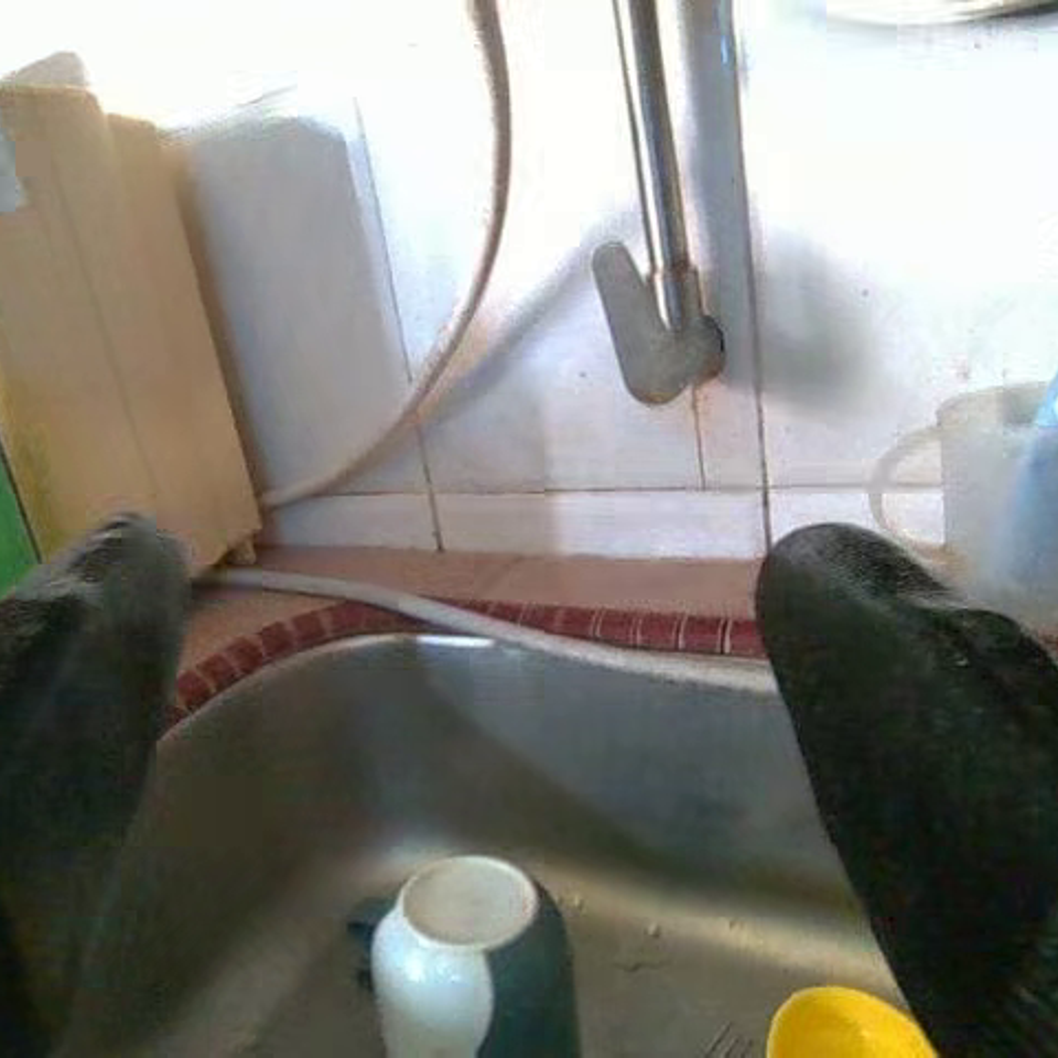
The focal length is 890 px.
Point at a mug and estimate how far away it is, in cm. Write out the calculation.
Pixel: (474, 979)
Edge pixels: (373, 956), (569, 956)
Size in pixels = 569 - 373 = 196 px
Physical size ≈ 7.5 cm
Distance = focal length × physical size / size in pixels = 890 × 7.5 / 196 = 34.1 cm
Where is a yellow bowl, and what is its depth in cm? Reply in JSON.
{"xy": [823, 1023], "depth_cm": 30.5}
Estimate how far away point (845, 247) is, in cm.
37.4
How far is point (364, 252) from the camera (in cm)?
50.4
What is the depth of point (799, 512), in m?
0.420
